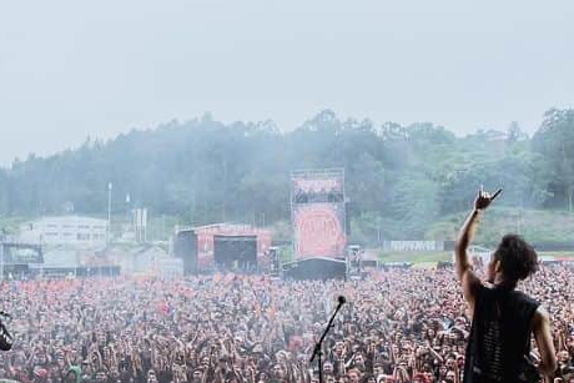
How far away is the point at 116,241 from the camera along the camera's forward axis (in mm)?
19091

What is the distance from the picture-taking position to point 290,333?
462 inches

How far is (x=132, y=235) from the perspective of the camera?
19390 millimetres

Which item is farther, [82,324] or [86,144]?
[86,144]

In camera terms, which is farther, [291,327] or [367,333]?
[291,327]

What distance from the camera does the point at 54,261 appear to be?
1783 centimetres

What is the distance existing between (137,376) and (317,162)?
11.9 m

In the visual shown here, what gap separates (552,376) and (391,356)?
576 cm

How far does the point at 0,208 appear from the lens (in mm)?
19278

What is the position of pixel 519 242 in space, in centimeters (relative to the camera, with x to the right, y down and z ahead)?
(124, 28, 312)

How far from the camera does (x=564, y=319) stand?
10.0 metres

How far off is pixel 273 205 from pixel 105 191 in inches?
265

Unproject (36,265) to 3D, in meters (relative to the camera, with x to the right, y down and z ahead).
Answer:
(-7.88, 2.34, 17.34)

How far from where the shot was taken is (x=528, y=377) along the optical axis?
3.03m

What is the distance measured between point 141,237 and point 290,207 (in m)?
5.52

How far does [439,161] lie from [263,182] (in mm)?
5973

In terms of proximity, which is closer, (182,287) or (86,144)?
(182,287)

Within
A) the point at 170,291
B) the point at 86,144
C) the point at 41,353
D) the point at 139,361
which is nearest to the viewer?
the point at 139,361

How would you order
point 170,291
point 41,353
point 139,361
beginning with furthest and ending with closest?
1. point 170,291
2. point 41,353
3. point 139,361

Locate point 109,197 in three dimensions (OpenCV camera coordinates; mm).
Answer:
(-6594, 276, 20581)

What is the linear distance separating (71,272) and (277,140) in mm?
8897

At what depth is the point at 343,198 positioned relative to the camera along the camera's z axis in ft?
53.1

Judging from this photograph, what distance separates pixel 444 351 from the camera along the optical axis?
833cm
